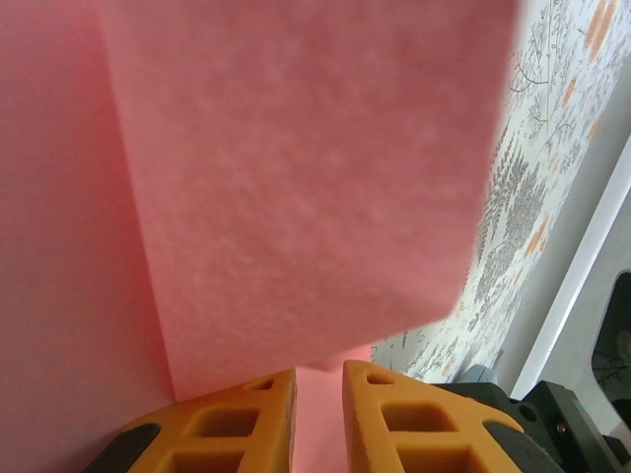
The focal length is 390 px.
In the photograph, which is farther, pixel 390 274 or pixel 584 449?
pixel 584 449

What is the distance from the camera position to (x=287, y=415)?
0.074m

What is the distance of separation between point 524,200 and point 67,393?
288mm

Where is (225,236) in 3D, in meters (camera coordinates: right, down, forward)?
(-0.013, 0.000, 0.059)

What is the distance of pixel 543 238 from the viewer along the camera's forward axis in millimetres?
476

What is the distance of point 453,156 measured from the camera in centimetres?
6.2

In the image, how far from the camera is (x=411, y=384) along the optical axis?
0.077 m

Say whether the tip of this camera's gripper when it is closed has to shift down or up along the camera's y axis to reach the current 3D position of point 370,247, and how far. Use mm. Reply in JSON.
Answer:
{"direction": "up", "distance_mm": 33}

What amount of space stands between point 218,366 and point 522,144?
201 millimetres

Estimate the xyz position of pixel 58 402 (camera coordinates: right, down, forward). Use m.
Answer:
(-0.035, 0.023, 0.053)

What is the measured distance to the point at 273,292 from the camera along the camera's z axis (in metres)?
0.067

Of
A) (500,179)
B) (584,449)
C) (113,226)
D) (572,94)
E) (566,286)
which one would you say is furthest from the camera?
(566,286)

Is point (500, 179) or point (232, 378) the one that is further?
point (500, 179)

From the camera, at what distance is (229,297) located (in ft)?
0.212

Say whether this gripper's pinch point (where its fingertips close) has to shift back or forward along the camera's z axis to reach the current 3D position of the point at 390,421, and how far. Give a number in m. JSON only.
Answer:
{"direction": "back", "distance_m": 0.022}

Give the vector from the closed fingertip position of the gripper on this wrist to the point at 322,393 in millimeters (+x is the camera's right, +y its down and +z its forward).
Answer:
(1, 7, 10)

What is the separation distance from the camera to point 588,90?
30.8 centimetres

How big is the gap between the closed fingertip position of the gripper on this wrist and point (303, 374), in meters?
0.007

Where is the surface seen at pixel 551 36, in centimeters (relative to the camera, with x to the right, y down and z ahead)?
(10.7, -8.9, 17.1)

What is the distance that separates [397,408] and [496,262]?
0.238 m

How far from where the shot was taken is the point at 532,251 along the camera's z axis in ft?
1.428

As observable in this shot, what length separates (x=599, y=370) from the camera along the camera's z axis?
0.369ft

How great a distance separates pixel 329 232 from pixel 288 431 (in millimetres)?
44

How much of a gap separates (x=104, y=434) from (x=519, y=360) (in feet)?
2.420

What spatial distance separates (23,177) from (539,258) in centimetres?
60.8

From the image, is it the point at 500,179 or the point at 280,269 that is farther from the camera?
the point at 500,179

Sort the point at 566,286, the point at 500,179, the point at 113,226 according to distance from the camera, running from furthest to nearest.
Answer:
1. the point at 566,286
2. the point at 500,179
3. the point at 113,226
